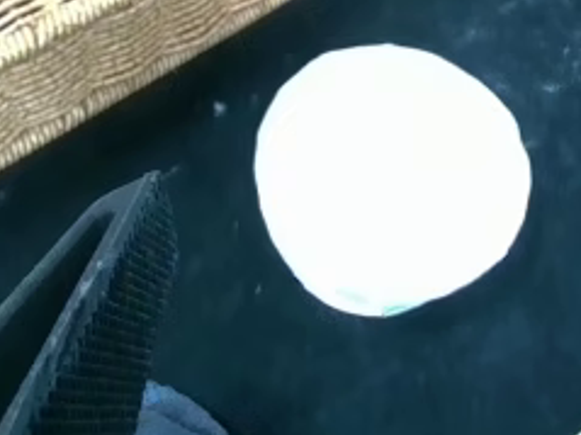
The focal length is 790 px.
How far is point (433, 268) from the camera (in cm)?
28.6
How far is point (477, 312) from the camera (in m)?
0.320
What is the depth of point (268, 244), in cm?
31.3
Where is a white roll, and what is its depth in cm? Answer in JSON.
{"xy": [395, 168], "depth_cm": 29.4}
